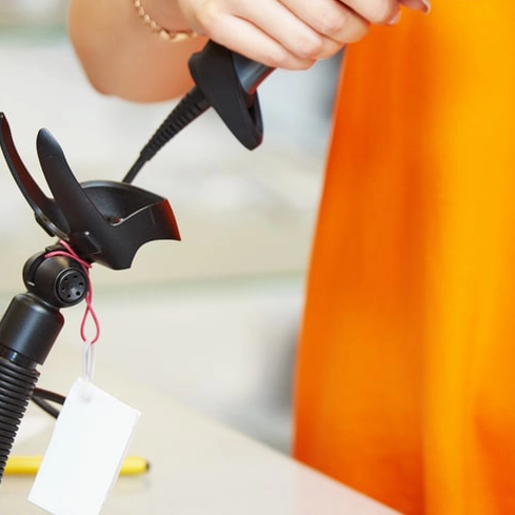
Which is the more distant of the red wire at (x=87, y=297) and the spot at pixel (x=352, y=190)?

the spot at pixel (x=352, y=190)

Looking at this photo, what's the depth of the yellow pen at (x=11, y=464)? Roughly is fine. Spell it out.

four feet

What is the distance between the camera and the spot at pixel (x=385, y=50)? Roughly is fine. Spell it out.

four feet

Which is nearer to the camera, would you say: the spot at pixel (x=436, y=303) or the spot at pixel (x=302, y=13)?

the spot at pixel (x=302, y=13)

how far is it the spot at pixel (x=436, y=303) to the red wire at (x=87, y=297)
Roughly is fine. Spell it out.

one foot

